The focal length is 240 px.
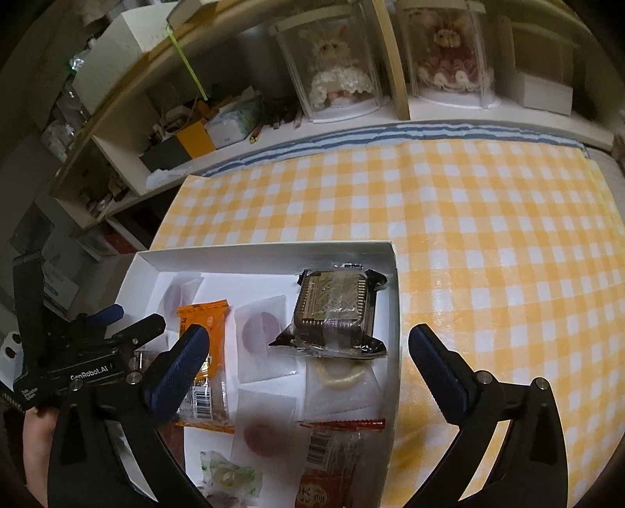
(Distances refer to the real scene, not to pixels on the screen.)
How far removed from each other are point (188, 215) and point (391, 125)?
35.2 centimetres

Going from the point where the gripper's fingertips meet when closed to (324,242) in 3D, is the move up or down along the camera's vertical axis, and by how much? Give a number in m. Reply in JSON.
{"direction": "up", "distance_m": 0.048}

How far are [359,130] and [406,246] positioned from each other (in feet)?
0.71

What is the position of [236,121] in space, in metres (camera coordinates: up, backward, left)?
(0.290, -0.442, 0.151)

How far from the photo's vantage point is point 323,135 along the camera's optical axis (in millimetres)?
357

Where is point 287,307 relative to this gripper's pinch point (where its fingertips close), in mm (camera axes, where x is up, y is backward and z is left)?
(-11, -94, 19)

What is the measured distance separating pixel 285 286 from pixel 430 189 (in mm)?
190

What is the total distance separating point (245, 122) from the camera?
46.1 cm

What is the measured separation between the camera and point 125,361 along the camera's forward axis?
127 millimetres

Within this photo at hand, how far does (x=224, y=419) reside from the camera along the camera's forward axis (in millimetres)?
173

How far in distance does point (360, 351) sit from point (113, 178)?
3.531 feet

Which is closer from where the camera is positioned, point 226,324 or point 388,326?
point 388,326

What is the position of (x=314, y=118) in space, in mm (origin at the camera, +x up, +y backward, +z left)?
(264, -406, -13)

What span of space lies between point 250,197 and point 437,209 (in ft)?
0.80

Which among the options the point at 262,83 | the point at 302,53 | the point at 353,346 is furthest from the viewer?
the point at 262,83

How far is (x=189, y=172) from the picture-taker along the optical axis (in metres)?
0.49

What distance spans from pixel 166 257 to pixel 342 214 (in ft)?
0.73

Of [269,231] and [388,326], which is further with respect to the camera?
[269,231]

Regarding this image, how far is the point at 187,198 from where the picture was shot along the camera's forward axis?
37.1 centimetres

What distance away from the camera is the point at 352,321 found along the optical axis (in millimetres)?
161

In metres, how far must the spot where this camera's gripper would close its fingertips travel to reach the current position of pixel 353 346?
0.05

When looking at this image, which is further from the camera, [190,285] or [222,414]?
[190,285]

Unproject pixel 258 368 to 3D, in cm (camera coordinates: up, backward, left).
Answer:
(-10.1, -19.9, 4.5)

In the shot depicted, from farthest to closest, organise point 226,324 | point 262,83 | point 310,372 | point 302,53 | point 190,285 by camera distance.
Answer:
point 262,83, point 302,53, point 190,285, point 226,324, point 310,372

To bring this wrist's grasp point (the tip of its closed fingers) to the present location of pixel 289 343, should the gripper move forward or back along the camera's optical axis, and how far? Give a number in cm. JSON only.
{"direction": "forward", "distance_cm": 4.3}

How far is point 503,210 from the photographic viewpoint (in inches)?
7.73

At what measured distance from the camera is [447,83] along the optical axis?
0.29 m
